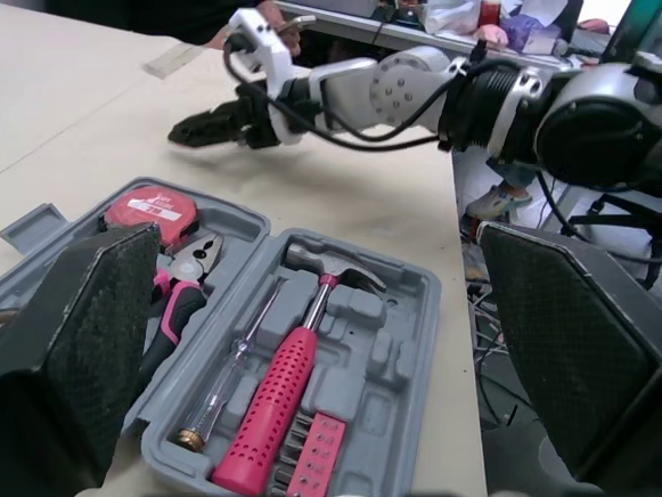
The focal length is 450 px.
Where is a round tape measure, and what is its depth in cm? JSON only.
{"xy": [149, 210], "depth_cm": 32.5}
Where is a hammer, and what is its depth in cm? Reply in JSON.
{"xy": [275, 393], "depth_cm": 22.4}
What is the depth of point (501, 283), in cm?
9.1
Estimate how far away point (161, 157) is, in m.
0.44
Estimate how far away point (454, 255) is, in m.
0.37
